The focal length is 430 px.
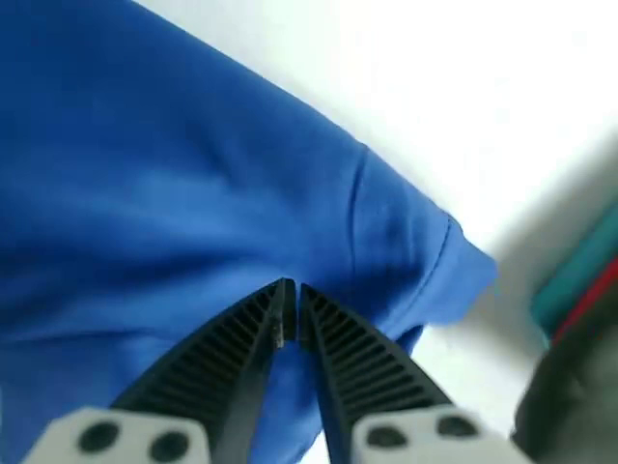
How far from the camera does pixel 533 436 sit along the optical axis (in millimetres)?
141

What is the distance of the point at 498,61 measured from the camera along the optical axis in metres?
0.159

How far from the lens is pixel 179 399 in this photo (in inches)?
3.33

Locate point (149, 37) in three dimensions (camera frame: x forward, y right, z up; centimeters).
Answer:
(14.4, -5.6, 6.4)

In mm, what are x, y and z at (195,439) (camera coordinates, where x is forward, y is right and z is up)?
(71, -20, -33)

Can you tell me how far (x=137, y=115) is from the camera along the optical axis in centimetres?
14.9

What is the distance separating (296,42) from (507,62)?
7.7cm

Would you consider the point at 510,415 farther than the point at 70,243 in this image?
Yes

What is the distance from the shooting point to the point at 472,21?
0.155 m

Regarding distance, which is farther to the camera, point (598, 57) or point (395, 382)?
point (598, 57)

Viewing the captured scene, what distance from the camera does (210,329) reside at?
0.353ft

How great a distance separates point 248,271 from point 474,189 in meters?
0.093

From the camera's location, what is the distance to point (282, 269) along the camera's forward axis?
0.541ft

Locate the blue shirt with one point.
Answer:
[145,174]

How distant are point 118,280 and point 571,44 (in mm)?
187

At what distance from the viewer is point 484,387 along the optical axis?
0.638ft

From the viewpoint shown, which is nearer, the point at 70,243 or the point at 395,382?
the point at 395,382

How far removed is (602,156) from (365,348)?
133 mm
